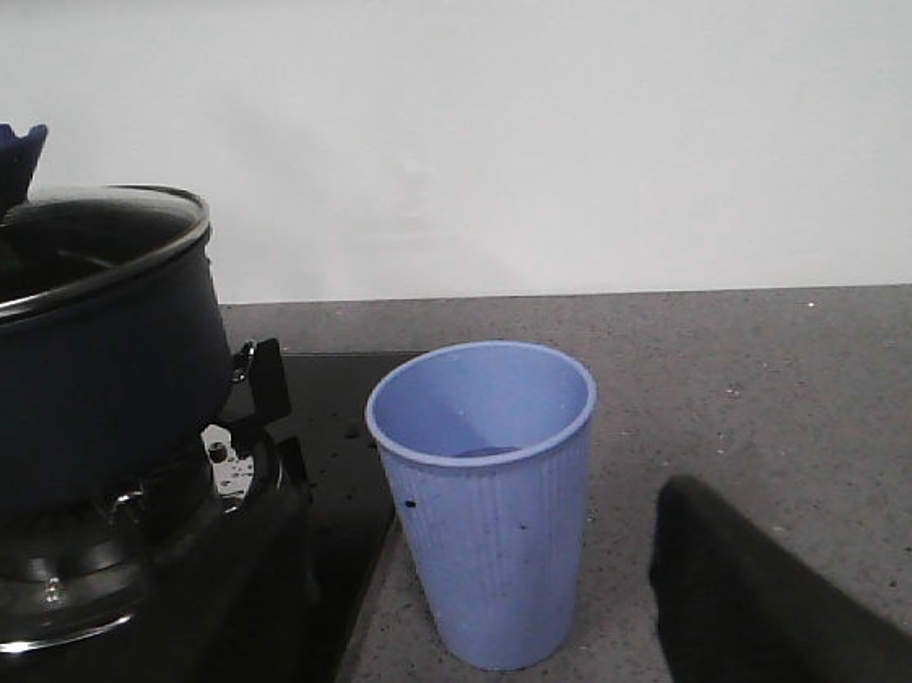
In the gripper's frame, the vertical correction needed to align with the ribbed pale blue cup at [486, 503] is 7 centimetres down.
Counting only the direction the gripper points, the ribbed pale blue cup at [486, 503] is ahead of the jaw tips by 12 centimetres.
